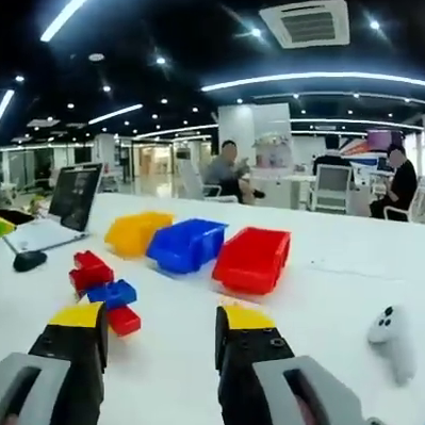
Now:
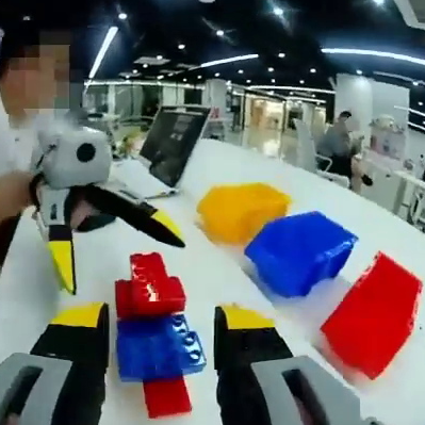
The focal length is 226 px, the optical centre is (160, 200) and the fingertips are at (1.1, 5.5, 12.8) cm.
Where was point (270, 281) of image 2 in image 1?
[169, 267]
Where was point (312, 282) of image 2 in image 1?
[200, 258]
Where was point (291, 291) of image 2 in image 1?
[186, 268]
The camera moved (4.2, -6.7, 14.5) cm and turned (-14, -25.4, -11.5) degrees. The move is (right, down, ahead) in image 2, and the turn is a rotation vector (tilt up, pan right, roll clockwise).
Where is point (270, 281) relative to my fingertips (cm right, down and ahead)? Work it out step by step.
Match in image 1: (169, 267)
Lens distortion: too large to triangulate
Depth ≈ 28.7 cm
Right of the camera ≈ 16.0 cm
Down from the camera ≈ 11.9 cm
Offset = (right, down, depth) − fingertips = (16.0, 11.9, 28.7) − (1.1, 5.5, 12.8) = (14.9, 6.4, 15.9) cm
Between the fingers? no
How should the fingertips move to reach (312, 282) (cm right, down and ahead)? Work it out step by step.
Match in image 1: (200, 258)
Lens distortion: too large to triangulate
Depth ≈ 24.9 cm
Right of the camera ≈ 21.4 cm
Down from the camera ≈ 11.6 cm
Offset = (right, down, depth) − fingertips = (21.4, 11.6, 24.9) − (1.1, 5.5, 12.8) = (20.3, 6.1, 12.1) cm
Between the fingers? no
